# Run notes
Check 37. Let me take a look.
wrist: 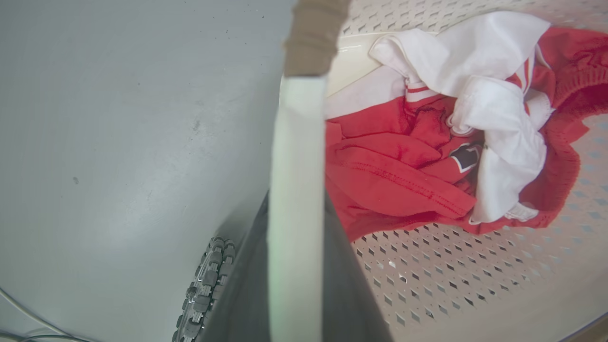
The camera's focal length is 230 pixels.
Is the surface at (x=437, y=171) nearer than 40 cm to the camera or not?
Yes.

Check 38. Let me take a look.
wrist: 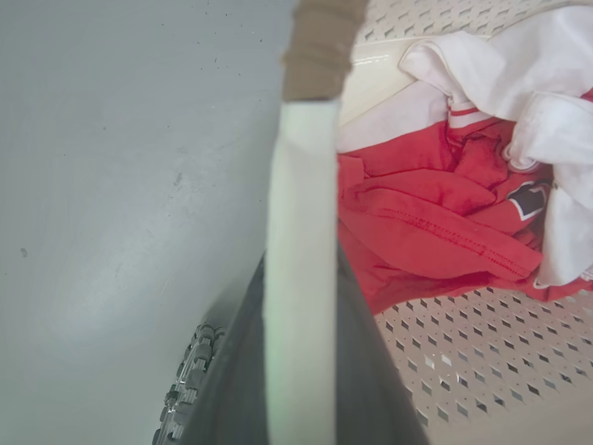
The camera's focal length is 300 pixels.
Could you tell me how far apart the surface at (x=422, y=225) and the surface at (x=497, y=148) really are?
I get 8.1 cm.

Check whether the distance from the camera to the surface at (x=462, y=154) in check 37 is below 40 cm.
Yes.

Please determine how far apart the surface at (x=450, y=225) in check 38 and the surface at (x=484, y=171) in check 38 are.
Approximately 5.0 cm.

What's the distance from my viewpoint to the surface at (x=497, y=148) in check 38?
It's about 21.3 cm away.

